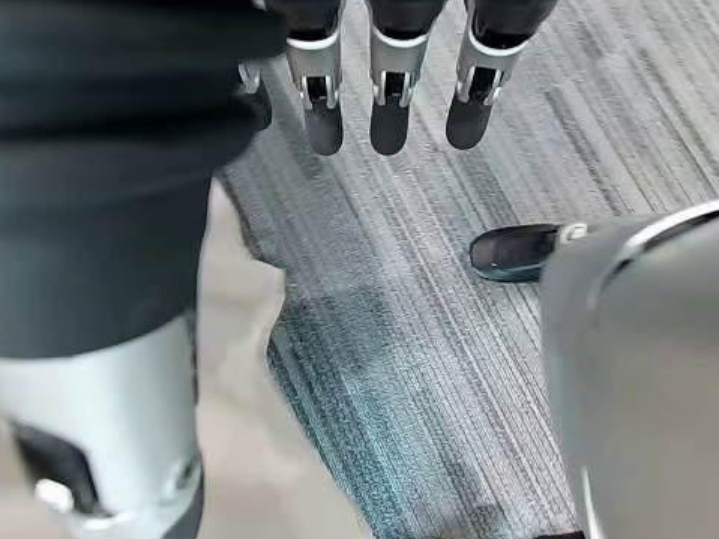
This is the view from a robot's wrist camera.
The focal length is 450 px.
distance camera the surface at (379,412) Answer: roughly 566 mm
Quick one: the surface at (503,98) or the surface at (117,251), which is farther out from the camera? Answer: the surface at (503,98)
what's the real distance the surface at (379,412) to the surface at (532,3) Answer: roughly 531 mm
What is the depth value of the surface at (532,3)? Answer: roughly 88 mm
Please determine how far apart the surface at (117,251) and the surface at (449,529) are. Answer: roughly 606 mm
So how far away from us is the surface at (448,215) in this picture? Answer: roughly 553 mm
